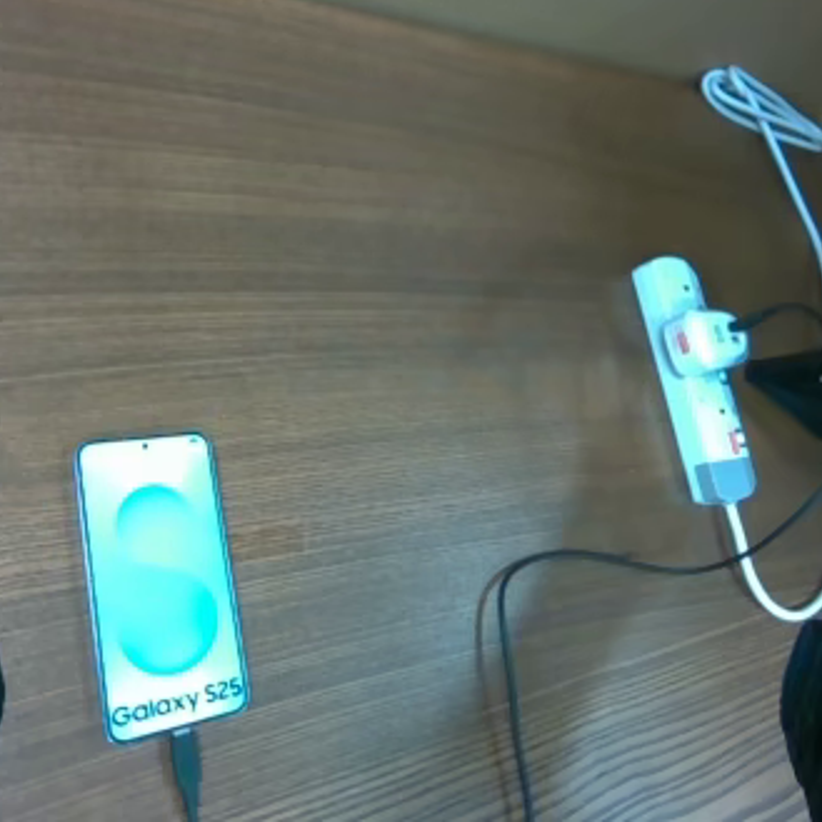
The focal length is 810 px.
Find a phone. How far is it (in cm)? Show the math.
Location: (161, 585)
Edge pixels: (137, 438), (180, 724)
Apparent size = √((180 − 137)² + (724 − 438)²) = 289 px
True size ≈ 14.3 cm
Depth = focal length × true size / apparent size = 810 × 14.3 / 289 = 40.1 cm
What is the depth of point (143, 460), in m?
0.42
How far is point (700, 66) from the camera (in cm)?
80.0
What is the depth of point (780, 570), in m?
0.67
